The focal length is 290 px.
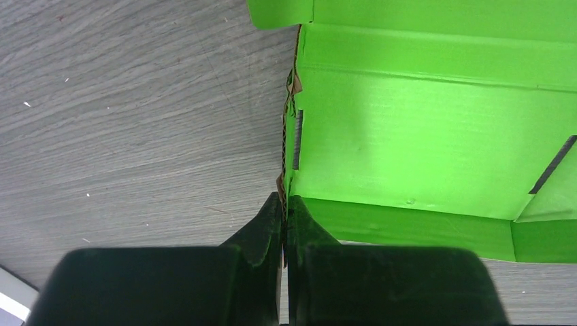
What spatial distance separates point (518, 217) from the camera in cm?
15.4

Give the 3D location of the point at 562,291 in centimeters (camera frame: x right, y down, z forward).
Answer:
(19.6, 9.1, 20.9)

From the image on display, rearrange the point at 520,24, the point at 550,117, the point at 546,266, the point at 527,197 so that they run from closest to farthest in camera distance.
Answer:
the point at 520,24 → the point at 550,117 → the point at 527,197 → the point at 546,266

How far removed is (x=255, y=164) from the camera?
0.550 ft

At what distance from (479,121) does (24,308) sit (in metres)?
0.46

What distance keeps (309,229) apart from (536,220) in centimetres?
13.3

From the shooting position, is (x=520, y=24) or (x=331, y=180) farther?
(x=331, y=180)

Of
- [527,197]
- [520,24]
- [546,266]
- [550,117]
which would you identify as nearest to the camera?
[520,24]

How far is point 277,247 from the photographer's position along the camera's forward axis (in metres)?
0.08

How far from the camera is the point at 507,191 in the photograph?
0.15 metres

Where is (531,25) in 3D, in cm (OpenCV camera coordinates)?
(8.4, -4.8, 10.1)

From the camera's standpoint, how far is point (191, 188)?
0.19 metres

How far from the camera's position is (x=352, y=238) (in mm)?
153

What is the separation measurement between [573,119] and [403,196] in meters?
0.08

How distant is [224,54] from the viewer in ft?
0.42

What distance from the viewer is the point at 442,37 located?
106 mm

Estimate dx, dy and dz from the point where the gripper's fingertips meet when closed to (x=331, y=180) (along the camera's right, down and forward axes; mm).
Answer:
(25, -10, 6)

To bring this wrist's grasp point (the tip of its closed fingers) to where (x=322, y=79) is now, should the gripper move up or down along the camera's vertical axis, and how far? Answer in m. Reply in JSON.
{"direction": "up", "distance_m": 0.053}

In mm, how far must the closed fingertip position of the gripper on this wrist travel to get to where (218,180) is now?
51

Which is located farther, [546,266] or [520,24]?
[546,266]

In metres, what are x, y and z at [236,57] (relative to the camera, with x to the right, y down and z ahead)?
(-0.023, -0.047, 0.128)

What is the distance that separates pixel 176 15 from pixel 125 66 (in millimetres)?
39

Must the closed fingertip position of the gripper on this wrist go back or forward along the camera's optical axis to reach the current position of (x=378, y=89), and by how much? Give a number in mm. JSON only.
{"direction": "back", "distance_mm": 28}

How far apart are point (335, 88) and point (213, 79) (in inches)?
2.23

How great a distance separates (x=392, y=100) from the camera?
124 mm

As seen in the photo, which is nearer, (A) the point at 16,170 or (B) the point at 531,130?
(B) the point at 531,130

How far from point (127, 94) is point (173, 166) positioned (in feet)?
0.16
